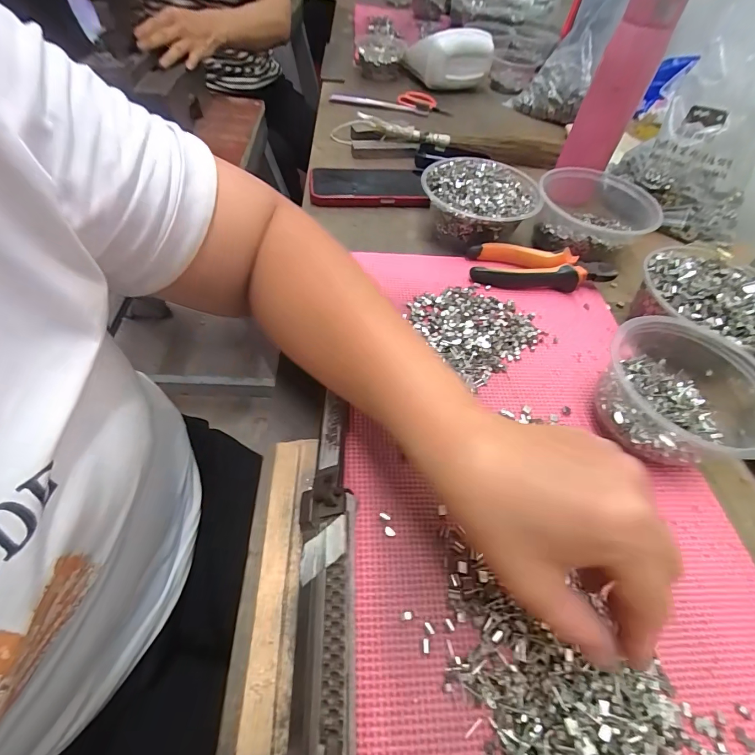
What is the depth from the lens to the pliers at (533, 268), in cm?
39.3
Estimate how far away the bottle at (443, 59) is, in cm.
73.7
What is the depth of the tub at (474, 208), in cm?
43.4
